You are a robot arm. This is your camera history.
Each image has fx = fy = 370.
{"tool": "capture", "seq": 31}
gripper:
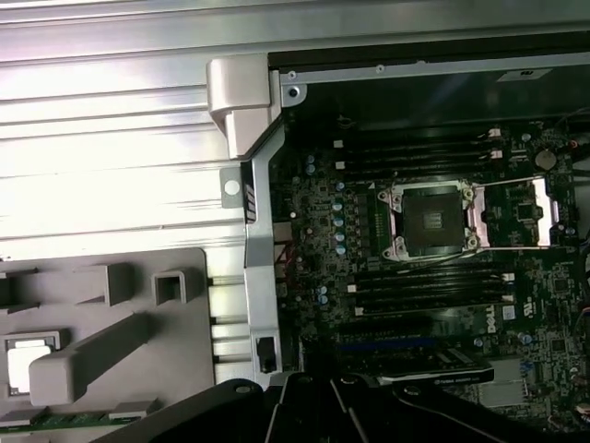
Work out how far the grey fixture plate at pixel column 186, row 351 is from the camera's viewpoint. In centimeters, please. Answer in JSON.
{"result_cm": 36.5}
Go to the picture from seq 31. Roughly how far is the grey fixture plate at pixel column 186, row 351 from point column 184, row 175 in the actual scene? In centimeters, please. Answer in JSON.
{"result_cm": 17.7}
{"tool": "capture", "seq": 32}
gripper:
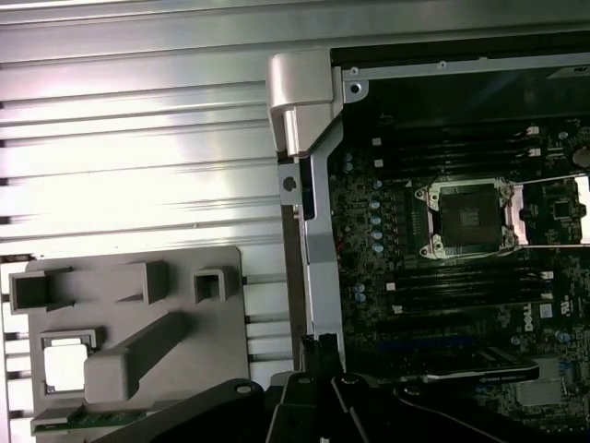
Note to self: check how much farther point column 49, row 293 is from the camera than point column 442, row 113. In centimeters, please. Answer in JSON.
{"result_cm": 5.5}
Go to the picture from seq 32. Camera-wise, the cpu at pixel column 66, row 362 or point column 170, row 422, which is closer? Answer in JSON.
{"result": "point column 170, row 422"}
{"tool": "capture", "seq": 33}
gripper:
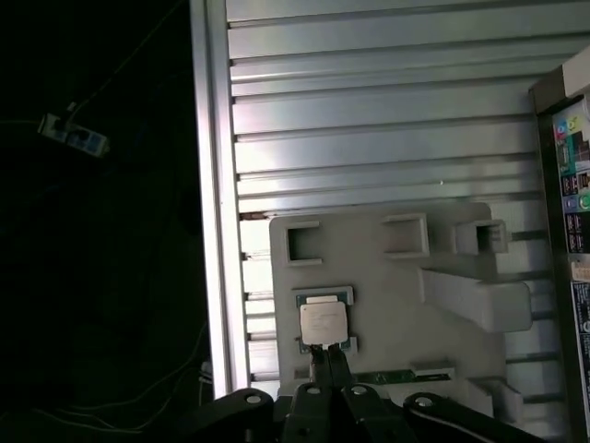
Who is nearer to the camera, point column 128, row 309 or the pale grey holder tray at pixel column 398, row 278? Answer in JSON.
{"result": "pale grey holder tray at pixel column 398, row 278"}
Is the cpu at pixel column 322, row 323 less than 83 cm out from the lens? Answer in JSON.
{"result": true}
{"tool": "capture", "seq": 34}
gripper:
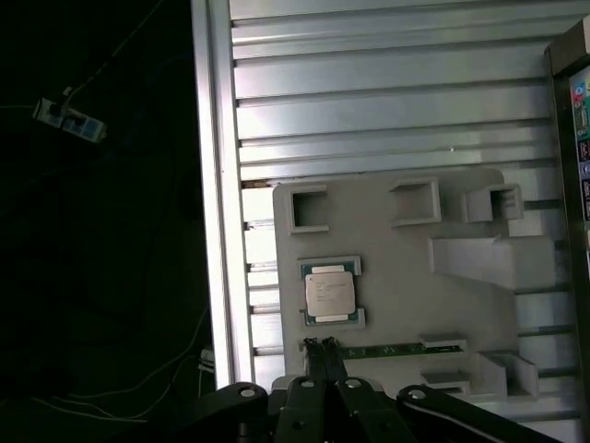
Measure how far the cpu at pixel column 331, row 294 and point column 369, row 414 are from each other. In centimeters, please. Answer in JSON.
{"result_cm": 23.3}
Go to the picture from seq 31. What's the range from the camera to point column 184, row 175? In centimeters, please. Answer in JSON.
{"result_cm": 37.2}
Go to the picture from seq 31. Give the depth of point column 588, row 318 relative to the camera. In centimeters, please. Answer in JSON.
{"result_cm": 35.3}
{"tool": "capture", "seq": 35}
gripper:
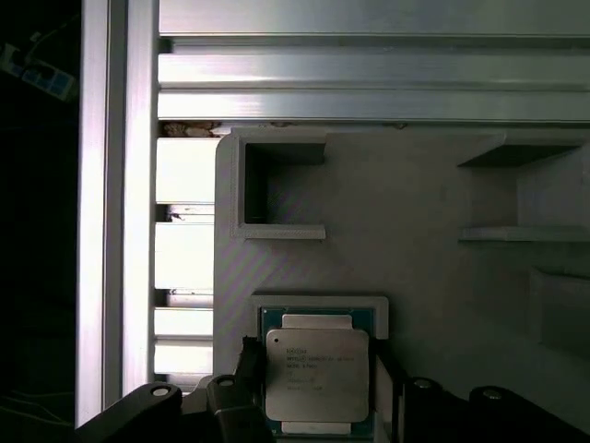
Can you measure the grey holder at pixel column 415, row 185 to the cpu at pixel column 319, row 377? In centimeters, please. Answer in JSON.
{"result_cm": 9.2}
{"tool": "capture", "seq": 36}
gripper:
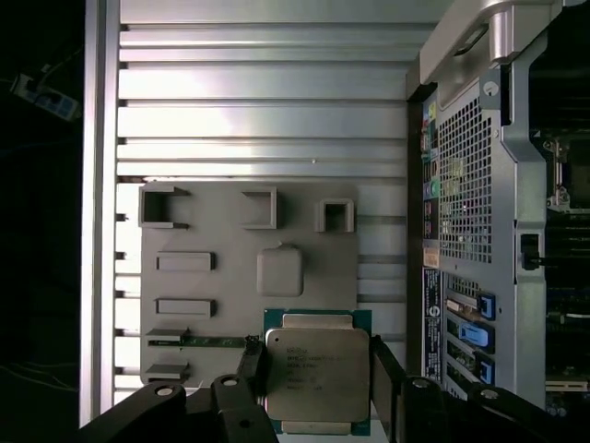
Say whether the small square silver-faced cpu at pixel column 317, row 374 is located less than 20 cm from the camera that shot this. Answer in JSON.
{"result": true}
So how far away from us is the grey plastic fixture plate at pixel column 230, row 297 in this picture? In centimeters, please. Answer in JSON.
{"result_cm": 36.7}
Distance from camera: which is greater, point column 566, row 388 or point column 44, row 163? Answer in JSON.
{"result": "point column 44, row 163"}
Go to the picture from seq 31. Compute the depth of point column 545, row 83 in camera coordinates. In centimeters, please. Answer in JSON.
{"result_cm": 25.3}
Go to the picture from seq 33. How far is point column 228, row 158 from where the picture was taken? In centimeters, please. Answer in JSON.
{"result_cm": 36.9}
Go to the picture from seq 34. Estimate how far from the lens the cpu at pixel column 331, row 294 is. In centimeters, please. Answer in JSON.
{"result_cm": 32.5}
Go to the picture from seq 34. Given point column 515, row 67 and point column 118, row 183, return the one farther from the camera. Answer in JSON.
{"result": "point column 118, row 183"}
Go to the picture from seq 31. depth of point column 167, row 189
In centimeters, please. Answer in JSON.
{"result_cm": 37.2}
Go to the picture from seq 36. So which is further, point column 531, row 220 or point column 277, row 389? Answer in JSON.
{"result": "point column 531, row 220"}
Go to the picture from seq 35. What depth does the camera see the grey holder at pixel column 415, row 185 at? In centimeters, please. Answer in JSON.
{"result_cm": 16.2}
